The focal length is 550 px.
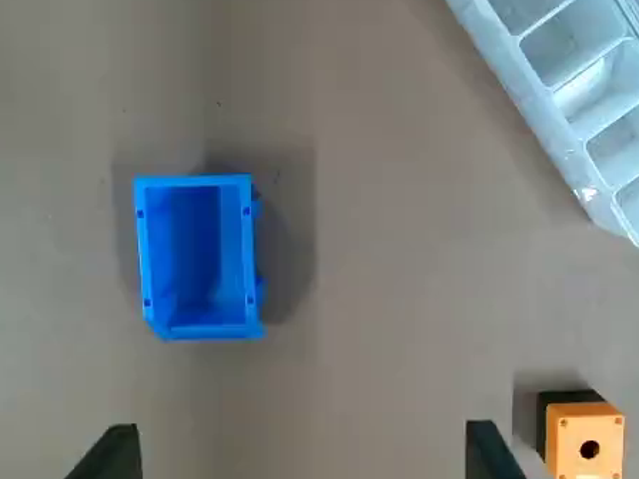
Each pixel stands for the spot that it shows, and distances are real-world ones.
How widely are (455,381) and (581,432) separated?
140 mm

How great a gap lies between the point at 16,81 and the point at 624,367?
75.0cm

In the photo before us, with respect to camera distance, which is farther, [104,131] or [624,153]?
[104,131]

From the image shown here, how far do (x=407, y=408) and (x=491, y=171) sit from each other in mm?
288

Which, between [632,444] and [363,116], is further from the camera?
[632,444]

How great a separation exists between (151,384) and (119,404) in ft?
0.155

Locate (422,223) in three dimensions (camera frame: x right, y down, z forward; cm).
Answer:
(11.5, -1.8, 60.8)

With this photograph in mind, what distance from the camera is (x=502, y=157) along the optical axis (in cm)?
59.3

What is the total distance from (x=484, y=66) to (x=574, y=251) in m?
0.228

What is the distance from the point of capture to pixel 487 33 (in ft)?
1.690

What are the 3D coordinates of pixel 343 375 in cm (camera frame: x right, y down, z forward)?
(2.8, 15.7, 63.9)

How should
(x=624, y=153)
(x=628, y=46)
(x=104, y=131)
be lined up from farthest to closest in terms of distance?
(x=104, y=131) → (x=624, y=153) → (x=628, y=46)

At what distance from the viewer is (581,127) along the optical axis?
1.686ft

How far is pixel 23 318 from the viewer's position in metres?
0.642

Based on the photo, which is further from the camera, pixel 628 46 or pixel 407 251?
pixel 407 251

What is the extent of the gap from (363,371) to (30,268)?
39.5 cm

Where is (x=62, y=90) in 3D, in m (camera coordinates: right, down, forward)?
(-0.277, -0.161, 0.600)

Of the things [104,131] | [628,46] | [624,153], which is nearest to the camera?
[628,46]

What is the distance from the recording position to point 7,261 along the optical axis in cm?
63.3

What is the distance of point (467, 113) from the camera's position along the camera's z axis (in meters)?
0.587

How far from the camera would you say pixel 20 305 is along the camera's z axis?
64.0 centimetres

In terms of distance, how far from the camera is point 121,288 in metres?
0.632

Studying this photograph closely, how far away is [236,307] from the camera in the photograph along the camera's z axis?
628 mm
